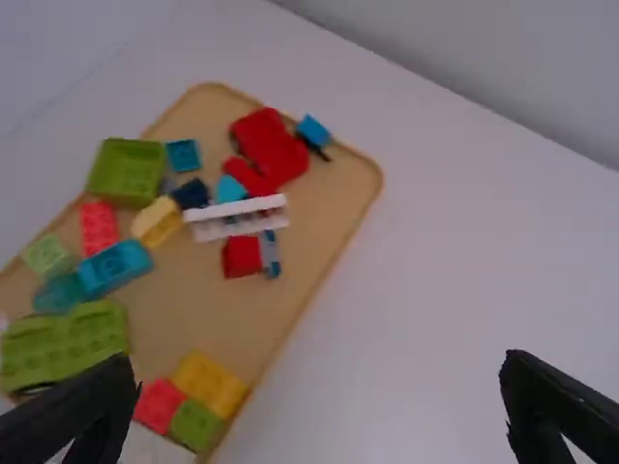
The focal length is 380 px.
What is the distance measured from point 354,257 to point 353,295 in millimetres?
40

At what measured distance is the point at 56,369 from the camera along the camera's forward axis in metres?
0.306

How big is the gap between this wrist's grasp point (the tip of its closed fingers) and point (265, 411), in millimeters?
265

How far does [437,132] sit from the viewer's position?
18.34 inches

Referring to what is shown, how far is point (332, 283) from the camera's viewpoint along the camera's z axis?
379mm

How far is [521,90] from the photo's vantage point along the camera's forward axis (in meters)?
0.469

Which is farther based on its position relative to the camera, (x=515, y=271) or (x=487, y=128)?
(x=487, y=128)

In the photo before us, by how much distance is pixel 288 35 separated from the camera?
52.7 cm

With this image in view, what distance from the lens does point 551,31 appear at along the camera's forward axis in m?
0.402

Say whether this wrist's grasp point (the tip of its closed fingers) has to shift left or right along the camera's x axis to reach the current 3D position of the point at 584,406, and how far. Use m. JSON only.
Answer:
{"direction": "right", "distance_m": 0.047}

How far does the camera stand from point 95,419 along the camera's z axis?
78mm

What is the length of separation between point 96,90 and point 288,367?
41.5 cm

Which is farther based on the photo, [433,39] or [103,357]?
[433,39]

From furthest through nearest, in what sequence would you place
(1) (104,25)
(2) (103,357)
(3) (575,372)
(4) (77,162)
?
1. (1) (104,25)
2. (4) (77,162)
3. (3) (575,372)
4. (2) (103,357)

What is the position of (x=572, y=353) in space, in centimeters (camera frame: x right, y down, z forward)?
(24.5, 11.3, 36.0)

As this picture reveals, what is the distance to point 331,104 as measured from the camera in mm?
476

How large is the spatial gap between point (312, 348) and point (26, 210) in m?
0.336

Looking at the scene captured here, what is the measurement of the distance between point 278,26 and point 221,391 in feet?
1.581

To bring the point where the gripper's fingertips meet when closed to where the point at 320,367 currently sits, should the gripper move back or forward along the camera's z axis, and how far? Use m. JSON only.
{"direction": "forward", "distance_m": 0.250}

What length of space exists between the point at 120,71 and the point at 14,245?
252mm

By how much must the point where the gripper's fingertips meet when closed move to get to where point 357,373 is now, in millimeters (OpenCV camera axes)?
(36, 91, 249)

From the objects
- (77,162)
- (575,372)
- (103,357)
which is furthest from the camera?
(77,162)

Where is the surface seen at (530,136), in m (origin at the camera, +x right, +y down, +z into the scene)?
(0.267, -0.125, 0.471)

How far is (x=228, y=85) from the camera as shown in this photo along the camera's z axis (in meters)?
0.466

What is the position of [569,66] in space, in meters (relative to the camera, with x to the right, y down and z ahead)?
(0.281, -0.190, 0.419)

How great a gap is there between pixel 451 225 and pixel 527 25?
0.773 feet

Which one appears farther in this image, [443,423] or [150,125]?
[150,125]
